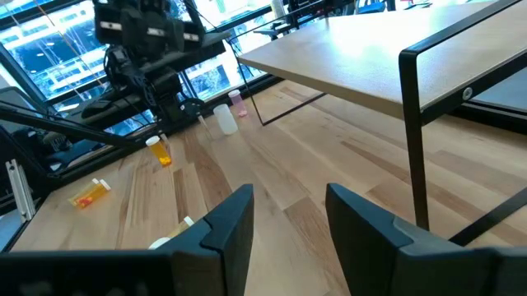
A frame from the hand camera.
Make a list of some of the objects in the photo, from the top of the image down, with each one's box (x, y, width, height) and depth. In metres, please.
black metal frame shelf: [251, 0, 276, 245]; 0.151 m
white plastic bottle: [213, 104, 25, 31]; 0.585 m

